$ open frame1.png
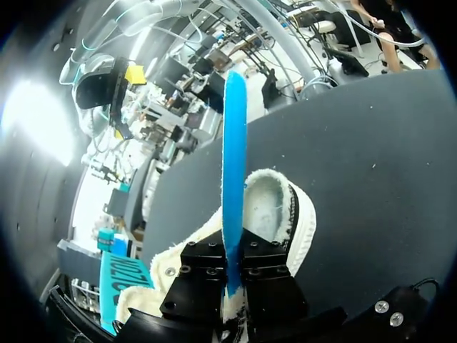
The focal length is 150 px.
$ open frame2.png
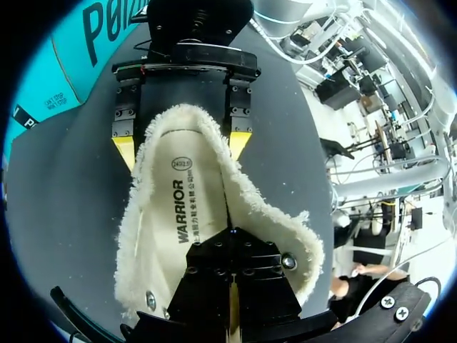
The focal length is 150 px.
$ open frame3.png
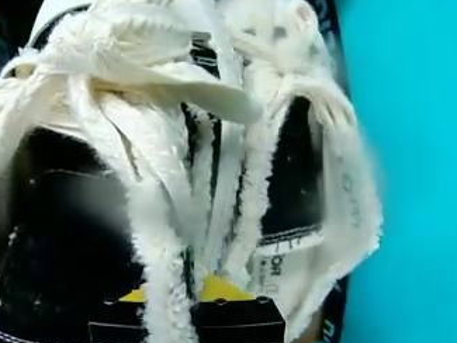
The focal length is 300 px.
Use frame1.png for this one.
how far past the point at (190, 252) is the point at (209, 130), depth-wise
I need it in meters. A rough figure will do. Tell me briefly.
Approximately 1.79 m.
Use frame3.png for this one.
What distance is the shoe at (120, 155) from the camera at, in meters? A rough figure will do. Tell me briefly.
Roughly 0.08 m from the viewpoint.
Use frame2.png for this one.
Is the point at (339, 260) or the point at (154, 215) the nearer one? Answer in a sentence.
The point at (154, 215) sits closer.
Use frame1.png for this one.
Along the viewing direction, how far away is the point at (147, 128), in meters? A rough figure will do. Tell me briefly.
Around 3.20 m.
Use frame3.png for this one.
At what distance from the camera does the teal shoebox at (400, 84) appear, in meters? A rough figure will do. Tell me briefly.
Looks like 0.16 m.
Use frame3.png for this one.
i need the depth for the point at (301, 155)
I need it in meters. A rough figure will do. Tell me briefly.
Roughly 0.16 m from the viewpoint.
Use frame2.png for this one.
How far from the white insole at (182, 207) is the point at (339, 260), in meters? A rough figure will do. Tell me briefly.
Roughly 2.11 m in a straight line.
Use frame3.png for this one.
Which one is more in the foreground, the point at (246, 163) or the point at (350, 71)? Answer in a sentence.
The point at (246, 163) is closer.
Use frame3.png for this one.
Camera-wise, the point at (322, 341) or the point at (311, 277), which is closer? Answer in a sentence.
The closer one is the point at (311, 277).
